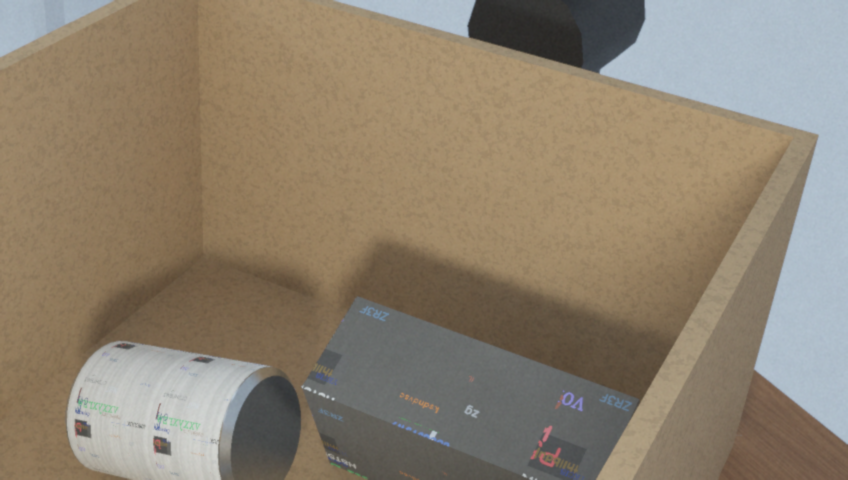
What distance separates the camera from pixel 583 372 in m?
0.81

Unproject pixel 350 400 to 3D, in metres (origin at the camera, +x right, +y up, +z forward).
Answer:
(-0.039, -0.084, 0.673)

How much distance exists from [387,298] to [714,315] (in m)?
0.36

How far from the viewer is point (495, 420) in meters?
0.66

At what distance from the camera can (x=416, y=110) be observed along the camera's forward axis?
30.54 inches

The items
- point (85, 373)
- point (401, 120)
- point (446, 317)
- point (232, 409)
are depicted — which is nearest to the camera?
point (232, 409)

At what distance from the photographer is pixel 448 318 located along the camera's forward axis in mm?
841

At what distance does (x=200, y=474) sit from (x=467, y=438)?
0.14 m

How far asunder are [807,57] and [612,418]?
313.2 centimetres

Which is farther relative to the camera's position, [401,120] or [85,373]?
[401,120]

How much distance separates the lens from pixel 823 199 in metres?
2.91

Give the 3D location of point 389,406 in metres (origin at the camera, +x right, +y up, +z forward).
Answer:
(-0.018, -0.087, 0.668)

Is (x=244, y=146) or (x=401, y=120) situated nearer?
(x=401, y=120)

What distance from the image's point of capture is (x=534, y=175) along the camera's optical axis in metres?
0.76

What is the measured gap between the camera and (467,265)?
2.669 feet

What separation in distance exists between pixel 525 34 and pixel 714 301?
0.33 meters

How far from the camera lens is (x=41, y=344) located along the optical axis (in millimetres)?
776

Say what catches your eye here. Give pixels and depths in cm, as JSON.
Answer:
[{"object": "box", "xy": [454, 406], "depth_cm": 66.4}]
